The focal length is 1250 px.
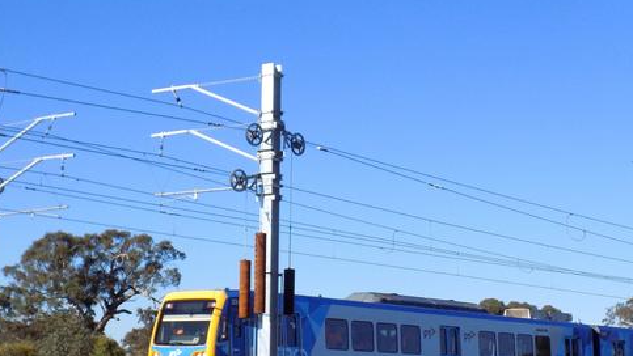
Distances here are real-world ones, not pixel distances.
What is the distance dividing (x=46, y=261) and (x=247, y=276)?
164ft

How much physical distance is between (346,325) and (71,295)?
41138mm

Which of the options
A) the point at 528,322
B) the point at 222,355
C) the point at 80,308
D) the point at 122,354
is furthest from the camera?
the point at 80,308

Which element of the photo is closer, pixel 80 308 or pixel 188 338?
pixel 188 338

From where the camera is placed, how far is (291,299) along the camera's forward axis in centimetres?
2356

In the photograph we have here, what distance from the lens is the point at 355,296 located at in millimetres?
34260

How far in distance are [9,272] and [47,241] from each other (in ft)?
10.0

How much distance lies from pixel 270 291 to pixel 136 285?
48454 millimetres

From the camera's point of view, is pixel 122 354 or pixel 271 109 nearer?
pixel 271 109

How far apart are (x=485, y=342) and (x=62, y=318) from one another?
21.7m

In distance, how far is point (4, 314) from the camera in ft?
237

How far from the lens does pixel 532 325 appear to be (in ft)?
127

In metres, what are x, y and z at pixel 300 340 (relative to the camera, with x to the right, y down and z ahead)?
(-0.38, 3.97, 30.51)

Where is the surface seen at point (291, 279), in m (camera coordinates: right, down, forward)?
(-0.47, 1.91, 23.56)

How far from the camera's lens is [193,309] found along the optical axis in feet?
98.8

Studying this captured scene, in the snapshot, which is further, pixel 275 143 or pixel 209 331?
pixel 209 331

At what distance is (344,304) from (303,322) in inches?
65.9

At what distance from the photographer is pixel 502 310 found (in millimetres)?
42758

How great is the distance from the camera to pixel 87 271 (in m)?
70.8

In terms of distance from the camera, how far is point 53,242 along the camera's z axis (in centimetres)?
7137

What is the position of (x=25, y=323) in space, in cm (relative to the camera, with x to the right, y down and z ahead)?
(-1657, 833, 7184)

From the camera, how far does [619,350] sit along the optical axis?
42.2 m

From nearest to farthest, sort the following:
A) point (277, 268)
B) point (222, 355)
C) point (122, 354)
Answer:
point (277, 268) < point (222, 355) < point (122, 354)
